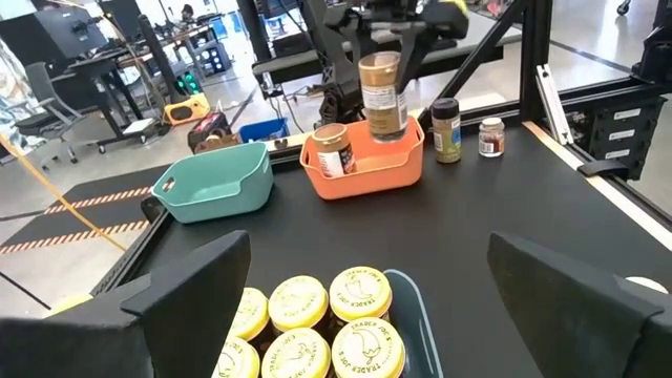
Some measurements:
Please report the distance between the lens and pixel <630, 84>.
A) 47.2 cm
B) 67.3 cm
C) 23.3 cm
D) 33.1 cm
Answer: B)
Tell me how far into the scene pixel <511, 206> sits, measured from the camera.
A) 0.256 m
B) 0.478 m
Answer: B)
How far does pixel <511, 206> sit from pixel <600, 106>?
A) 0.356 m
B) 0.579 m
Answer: A)
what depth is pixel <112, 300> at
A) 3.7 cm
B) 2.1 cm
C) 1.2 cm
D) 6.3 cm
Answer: D)
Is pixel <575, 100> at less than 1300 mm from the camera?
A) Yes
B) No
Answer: A)
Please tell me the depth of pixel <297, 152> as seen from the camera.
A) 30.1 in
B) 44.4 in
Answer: A)
